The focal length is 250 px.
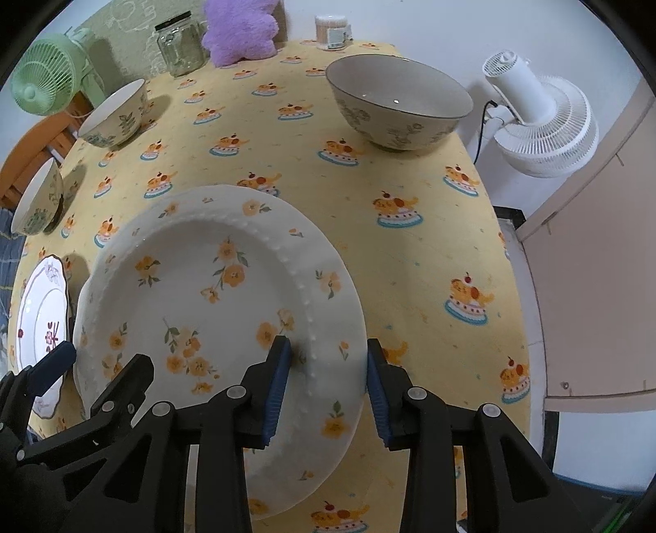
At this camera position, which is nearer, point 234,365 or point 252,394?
point 252,394

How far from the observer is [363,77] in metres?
0.18

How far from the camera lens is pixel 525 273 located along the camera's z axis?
0.92m

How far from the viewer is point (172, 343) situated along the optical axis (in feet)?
0.46

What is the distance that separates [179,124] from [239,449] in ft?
1.15

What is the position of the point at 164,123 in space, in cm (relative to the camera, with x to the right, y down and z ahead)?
(-22.1, -21.6, 24.3)

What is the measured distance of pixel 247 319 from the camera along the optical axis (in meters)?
0.14

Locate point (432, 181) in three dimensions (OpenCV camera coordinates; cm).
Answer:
(9.4, -8.7, 19.7)

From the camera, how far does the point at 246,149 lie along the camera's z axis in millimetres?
211

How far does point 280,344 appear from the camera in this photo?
4.40 inches

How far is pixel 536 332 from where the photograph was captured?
2.728 feet

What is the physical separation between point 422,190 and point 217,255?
0.548 feet

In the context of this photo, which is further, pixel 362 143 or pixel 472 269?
pixel 362 143

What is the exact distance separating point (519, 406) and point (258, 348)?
0.641 feet

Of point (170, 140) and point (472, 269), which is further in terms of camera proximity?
point (170, 140)

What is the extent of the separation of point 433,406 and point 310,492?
0.251ft

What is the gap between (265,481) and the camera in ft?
0.30
